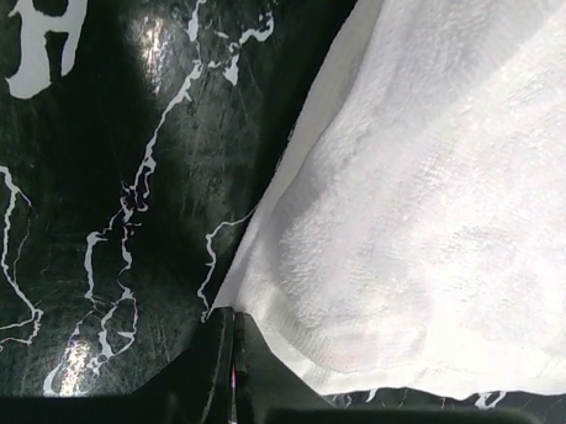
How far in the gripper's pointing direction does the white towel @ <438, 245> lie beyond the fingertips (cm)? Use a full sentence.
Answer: The approach depth from the fingertips to the white towel @ <438, 245> is about 3.5 cm.
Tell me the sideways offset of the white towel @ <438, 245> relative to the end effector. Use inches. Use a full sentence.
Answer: The arm's lateral step to align the jaws with the white towel @ <438, 245> is 2.9 in right.
